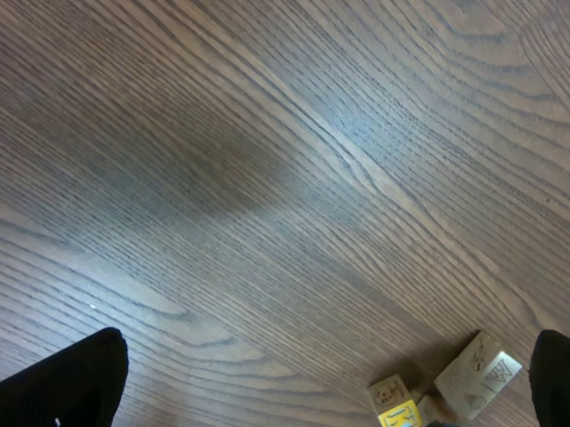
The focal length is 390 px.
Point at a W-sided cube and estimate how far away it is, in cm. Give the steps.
Location: (483, 368)
Edges: (449, 404), (501, 349)
Size in the image = √((501 - 449)² + (404 - 349)²) = 76 px
Real size ≈ 6.1 cm
Depth = focal length × real size / size in the image = 390 × 6.1 / 76 = 31.3 cm
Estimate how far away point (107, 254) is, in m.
0.246
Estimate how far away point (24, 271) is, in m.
0.239
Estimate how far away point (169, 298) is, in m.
0.263
